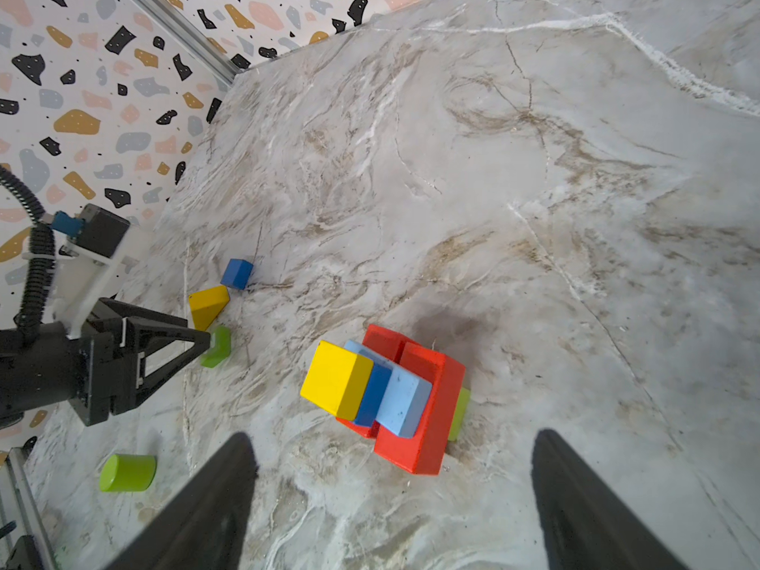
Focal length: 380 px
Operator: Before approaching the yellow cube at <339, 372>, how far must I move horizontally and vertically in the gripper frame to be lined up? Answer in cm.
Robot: 2.6 cm to the left, then 6.0 cm down
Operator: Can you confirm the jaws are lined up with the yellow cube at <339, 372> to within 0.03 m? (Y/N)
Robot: N
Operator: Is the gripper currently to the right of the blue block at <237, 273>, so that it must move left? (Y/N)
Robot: Y
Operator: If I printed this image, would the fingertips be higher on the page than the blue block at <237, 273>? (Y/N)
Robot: N
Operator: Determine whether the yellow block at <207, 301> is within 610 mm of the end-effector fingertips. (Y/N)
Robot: Y
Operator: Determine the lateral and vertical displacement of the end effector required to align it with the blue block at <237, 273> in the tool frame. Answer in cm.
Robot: 17.4 cm to the left, then 14.5 cm down
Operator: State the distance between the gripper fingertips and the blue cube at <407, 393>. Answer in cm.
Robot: about 11.2 cm
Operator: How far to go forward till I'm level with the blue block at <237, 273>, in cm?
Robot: about 30.9 cm
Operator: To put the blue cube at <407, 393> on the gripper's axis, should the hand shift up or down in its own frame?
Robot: down
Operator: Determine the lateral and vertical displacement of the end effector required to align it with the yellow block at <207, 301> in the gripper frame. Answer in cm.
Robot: 21.1 cm to the left, then 17.5 cm down
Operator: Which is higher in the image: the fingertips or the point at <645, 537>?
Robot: the fingertips
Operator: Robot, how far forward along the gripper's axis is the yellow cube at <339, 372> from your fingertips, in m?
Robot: about 0.084 m
